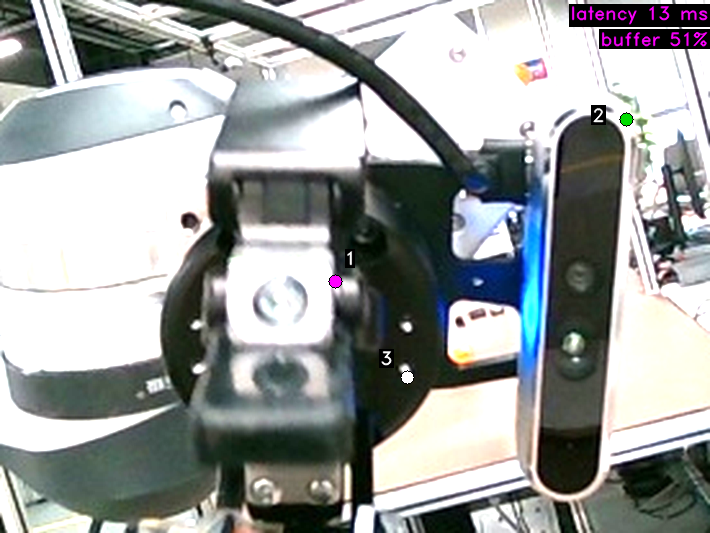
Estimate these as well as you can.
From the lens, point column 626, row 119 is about 195 millimetres away.
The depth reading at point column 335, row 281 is 151 millimetres.
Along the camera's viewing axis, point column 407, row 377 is 191 millimetres out.
